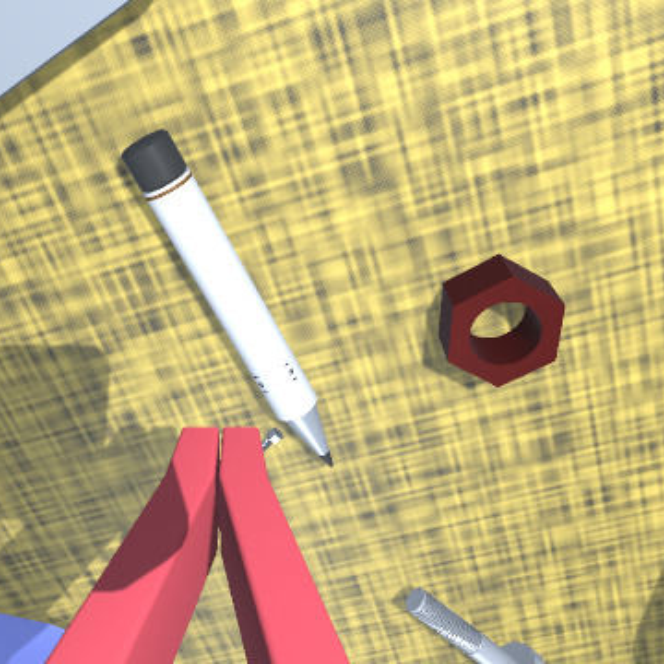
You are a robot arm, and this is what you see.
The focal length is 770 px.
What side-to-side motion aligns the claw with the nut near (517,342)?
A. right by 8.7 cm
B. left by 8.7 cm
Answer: A
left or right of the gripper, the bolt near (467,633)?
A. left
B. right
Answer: B
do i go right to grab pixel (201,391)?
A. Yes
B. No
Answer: B
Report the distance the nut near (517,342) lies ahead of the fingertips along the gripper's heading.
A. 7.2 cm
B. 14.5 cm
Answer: A
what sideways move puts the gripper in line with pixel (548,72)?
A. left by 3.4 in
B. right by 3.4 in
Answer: B
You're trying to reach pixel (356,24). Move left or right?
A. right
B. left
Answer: A
